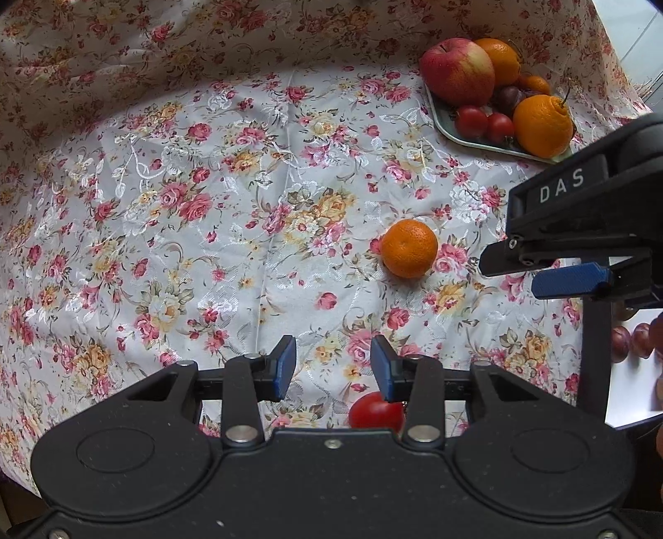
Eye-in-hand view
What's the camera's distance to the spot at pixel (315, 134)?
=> 0.25 m
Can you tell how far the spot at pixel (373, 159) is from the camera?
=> 0.24 m
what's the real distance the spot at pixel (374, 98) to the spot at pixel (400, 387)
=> 0.27 m
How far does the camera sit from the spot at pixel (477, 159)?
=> 0.25 m
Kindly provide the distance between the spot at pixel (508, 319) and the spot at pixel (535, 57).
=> 0.34 m
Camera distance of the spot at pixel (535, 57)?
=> 0.26 m
